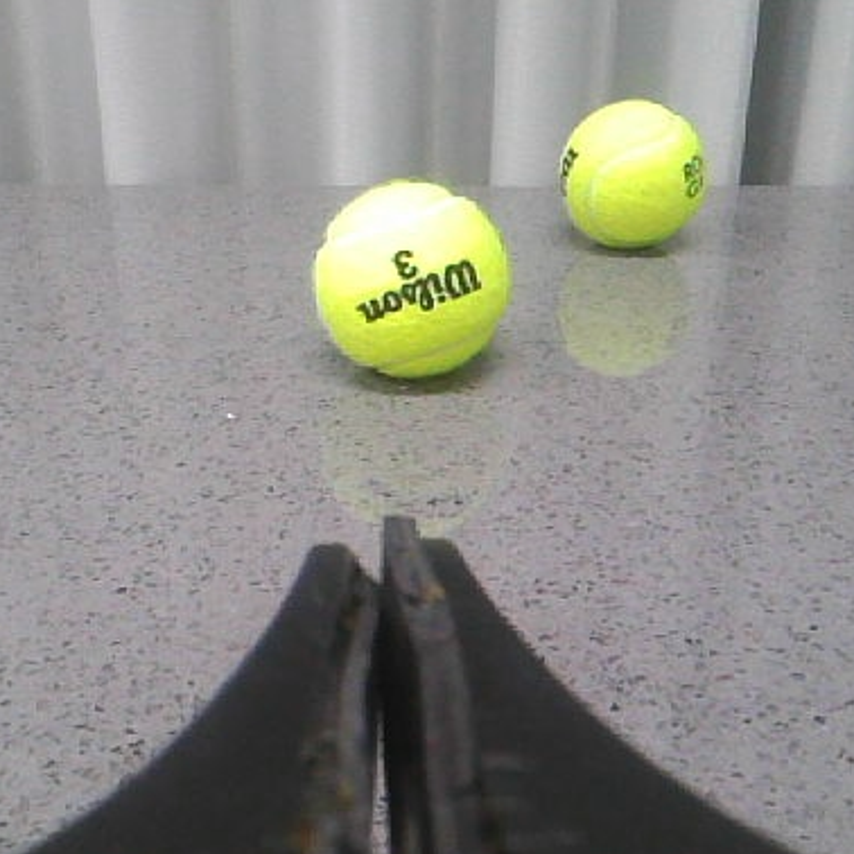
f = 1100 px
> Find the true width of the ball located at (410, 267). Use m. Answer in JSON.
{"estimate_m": 0.07}
